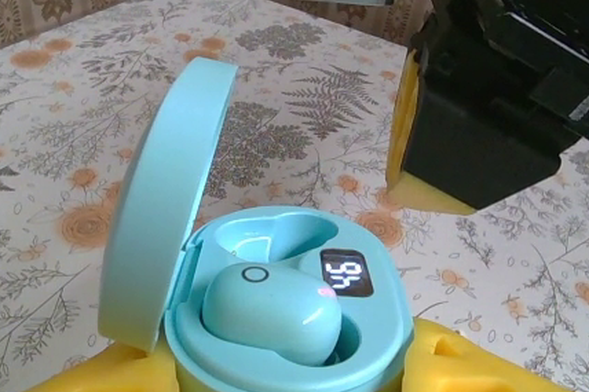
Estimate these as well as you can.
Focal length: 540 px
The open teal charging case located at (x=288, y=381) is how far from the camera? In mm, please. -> 71 millimeters
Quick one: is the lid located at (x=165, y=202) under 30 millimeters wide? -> yes
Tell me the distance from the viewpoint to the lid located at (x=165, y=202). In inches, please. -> 3 inches
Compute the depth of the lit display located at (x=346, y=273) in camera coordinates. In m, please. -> 0.09 meters
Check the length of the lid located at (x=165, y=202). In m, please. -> 0.04 meters
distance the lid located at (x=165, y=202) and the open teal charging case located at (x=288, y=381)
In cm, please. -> 3 centimeters
